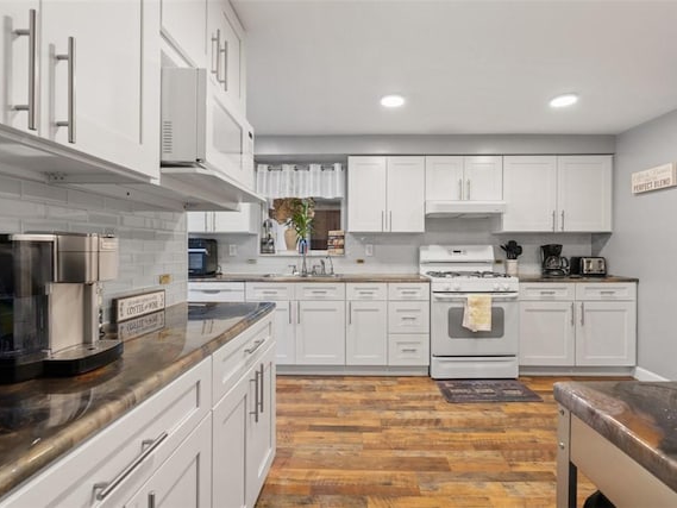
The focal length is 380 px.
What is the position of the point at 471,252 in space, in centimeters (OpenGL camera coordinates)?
(145, 1, -403)

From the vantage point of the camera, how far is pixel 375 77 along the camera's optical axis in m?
2.54

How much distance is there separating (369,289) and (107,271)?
267cm

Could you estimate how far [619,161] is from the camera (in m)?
3.62

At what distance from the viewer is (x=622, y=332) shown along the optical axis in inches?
134

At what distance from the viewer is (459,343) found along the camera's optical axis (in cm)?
338

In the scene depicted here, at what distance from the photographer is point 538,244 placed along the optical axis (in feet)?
13.2

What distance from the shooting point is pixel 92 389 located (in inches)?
30.3

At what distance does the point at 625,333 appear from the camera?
340 cm

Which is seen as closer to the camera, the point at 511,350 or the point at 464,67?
the point at 464,67

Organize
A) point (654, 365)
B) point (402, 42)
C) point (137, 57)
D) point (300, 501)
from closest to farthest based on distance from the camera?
point (137, 57) → point (300, 501) → point (402, 42) → point (654, 365)

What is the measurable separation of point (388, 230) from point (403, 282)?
632 millimetres

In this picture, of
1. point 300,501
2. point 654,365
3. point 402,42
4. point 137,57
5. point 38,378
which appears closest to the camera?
point 38,378

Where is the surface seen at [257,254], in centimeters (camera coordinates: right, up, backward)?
(-89, 0, -420)

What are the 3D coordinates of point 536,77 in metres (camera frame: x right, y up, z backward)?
(1.34, 1.19, -2.50)

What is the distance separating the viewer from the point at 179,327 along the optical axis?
4.57ft

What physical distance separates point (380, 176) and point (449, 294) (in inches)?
53.9

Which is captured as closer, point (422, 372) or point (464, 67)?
point (464, 67)

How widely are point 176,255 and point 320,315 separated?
70.1 inches

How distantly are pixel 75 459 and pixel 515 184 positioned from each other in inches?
157

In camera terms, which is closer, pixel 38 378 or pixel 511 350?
pixel 38 378

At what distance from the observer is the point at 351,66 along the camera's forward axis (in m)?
2.39

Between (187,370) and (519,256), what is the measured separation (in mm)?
3882
